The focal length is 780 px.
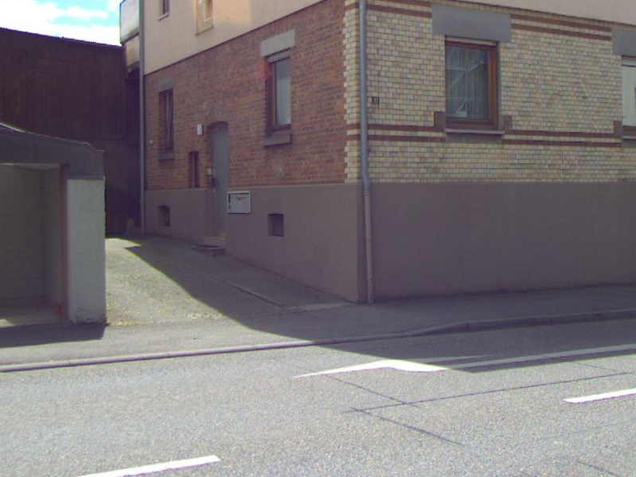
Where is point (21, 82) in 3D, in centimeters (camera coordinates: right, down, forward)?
(-740, -371, 1891)

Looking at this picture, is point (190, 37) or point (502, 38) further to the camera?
point (190, 37)

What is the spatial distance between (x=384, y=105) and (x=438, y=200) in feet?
5.56

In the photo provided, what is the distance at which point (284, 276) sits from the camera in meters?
12.7

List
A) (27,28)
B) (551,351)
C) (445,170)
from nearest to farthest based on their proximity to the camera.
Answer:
1. (551,351)
2. (445,170)
3. (27,28)

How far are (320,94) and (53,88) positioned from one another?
32.9ft

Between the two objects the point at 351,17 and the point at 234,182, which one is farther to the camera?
the point at 234,182

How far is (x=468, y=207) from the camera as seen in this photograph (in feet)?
41.4

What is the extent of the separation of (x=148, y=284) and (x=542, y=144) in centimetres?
698

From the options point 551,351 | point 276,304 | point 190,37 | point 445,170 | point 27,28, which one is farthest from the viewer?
point 27,28

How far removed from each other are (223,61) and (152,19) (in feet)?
13.0

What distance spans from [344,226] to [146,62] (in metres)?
9.02

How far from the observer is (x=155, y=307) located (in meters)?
10.2

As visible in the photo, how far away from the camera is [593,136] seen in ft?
46.7

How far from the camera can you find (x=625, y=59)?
15.2 m

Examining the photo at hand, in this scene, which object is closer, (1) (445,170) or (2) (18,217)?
(2) (18,217)

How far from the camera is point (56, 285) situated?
9.83m

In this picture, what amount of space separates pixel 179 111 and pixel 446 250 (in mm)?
7423

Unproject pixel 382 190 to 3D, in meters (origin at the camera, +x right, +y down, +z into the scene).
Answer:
(0.94, -0.70, 11.66)

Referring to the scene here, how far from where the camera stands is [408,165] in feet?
39.4

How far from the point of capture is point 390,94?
11.8 metres

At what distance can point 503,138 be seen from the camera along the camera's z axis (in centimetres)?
1308

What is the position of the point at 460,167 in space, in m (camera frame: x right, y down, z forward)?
(2.26, -1.09, 12.59)
